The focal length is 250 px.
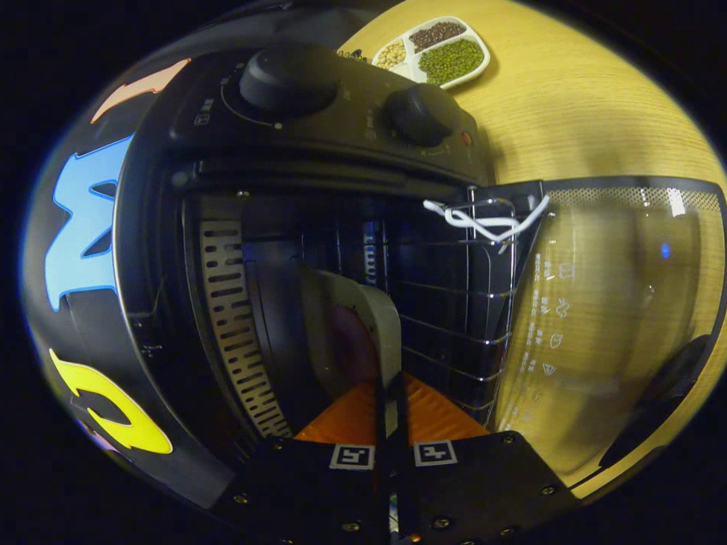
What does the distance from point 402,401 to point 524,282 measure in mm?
119

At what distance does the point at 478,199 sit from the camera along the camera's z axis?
0.123m

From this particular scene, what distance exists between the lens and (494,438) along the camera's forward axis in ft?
0.183

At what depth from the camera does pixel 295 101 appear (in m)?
0.056

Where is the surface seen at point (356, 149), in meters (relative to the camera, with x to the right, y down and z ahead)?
(-0.003, -0.052, 0.079)

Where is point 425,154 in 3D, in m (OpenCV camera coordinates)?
(0.028, -0.063, 0.098)

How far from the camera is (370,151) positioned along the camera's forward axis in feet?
0.270

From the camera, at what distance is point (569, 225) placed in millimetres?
107

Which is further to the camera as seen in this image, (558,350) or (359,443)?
(558,350)

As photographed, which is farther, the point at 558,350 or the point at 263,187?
the point at 558,350

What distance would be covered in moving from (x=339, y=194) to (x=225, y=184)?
0.155 ft

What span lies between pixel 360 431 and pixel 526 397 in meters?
0.152

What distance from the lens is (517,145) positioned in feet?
0.399

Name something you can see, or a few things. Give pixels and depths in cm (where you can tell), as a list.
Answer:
- cream dish (357, 311): 15.0 cm
- black electric oven (319, 113): 6.9 cm
- wire rack (454, 303)

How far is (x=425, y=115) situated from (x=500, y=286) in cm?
10.0

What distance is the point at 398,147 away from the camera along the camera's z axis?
8.9 cm

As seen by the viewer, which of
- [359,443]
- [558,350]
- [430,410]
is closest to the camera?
[359,443]

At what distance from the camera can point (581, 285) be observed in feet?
0.344
